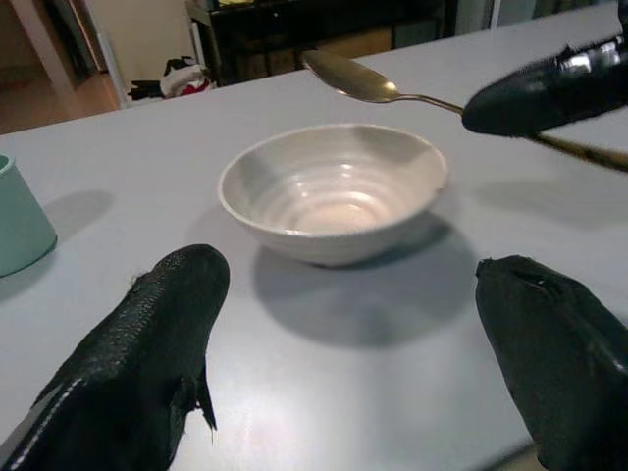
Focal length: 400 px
1. What is the distance between the camera and the spot at pixel (x=335, y=78)? Answer in inches. Leave out the unit.
9.1
2. I want to know how far the spot at pixel (x=544, y=398) is from the camera. Answer in inches. Leave out the unit.
2.8
3. the depth at the spot at pixel (x=61, y=303)? Answer in inches. Leave out the unit.
11.2
4. Which is at less depth: the spot at pixel (x=486, y=103) or the spot at pixel (x=238, y=201)?
spot at pixel (x=486, y=103)
5. What's the z-distance of the spot at pixel (x=277, y=327) from the camera? Answer in inches. Leave out the unit.
9.7
6. I want to know how far the spot at pixel (x=451, y=301) is from the spot at pixel (x=61, y=303). Answer in inches. Leave out the unit.
10.6
